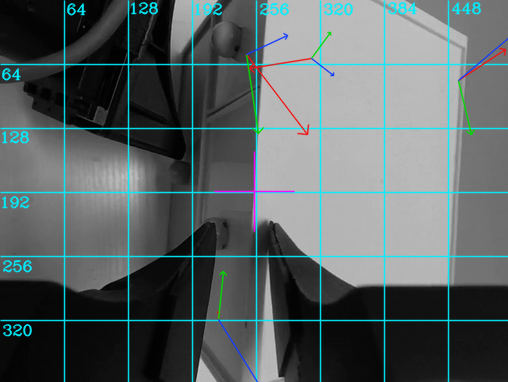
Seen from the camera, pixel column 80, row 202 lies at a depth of 25 centimetres.
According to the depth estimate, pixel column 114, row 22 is 14 centimetres from the camera.
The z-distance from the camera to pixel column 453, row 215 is 22 centimetres.
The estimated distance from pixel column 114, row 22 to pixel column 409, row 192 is 19 centimetres.
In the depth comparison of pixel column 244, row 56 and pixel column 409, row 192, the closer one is pixel column 244, row 56.
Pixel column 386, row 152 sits 19 centimetres from the camera.
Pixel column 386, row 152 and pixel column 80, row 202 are 23 centimetres apart.
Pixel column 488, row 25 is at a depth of 51 centimetres.
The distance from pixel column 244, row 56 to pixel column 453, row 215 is 18 centimetres.
